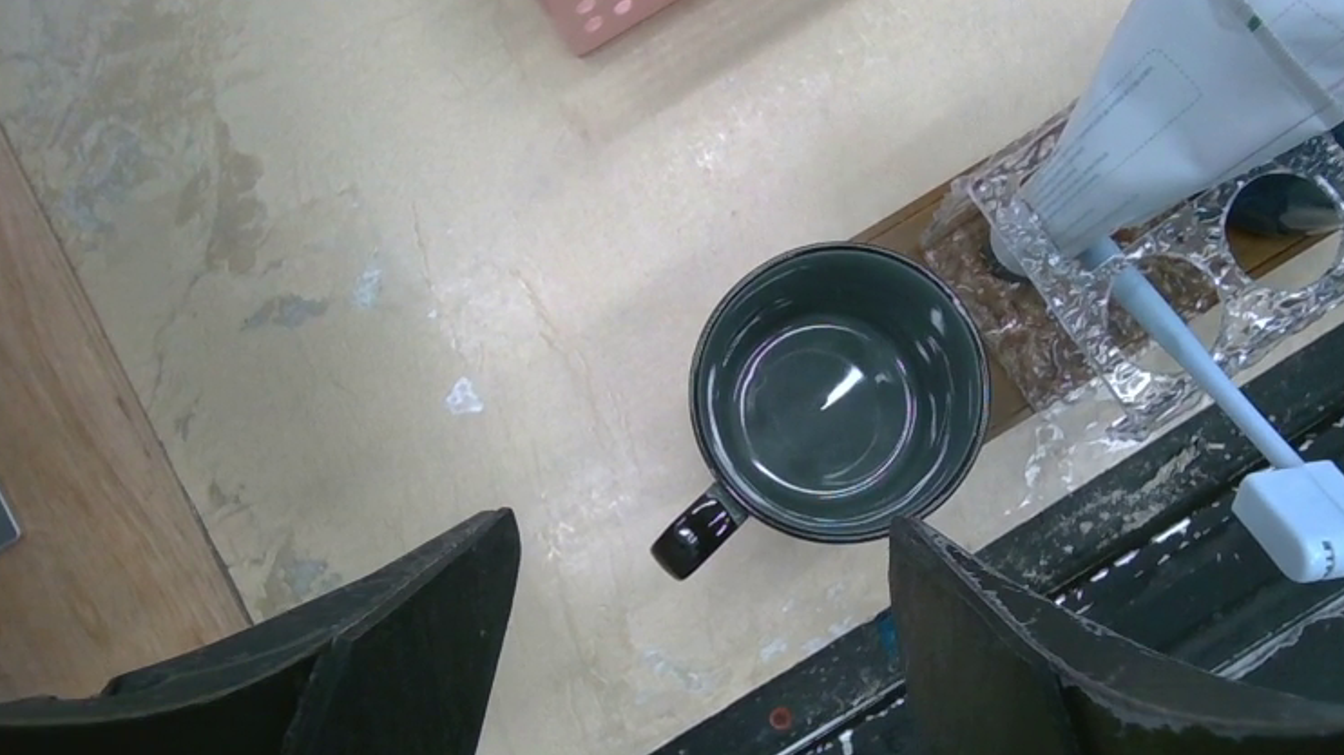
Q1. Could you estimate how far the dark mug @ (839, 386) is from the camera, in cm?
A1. 31.4 centimeters

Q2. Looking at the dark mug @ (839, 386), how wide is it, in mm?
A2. 90 millimeters

